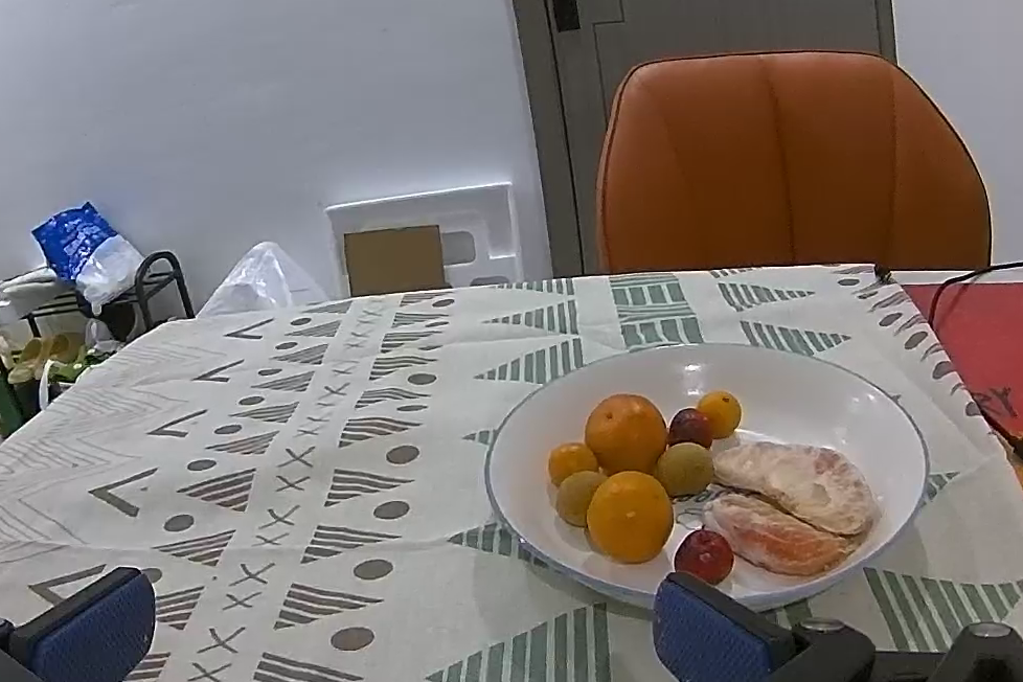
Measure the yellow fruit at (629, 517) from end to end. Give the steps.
Physical size ≈ 3.8 cm
Endpoints: (610, 557), (650, 476)
Size in pixels = √((650 - 610)² + (557 - 476)²) = 90 px
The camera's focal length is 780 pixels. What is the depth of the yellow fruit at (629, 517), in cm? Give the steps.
Depth = focal length · physical size / size in pixels = 780 · 3.8 / 90 = 32.9 cm
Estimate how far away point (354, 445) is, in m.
0.462
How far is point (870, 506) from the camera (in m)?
0.290
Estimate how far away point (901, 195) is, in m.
0.741
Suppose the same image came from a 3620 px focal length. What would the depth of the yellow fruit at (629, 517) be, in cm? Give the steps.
Depth = focal length · physical size / size in pixels = 3620 · 3.8 / 90 = 152.8 cm
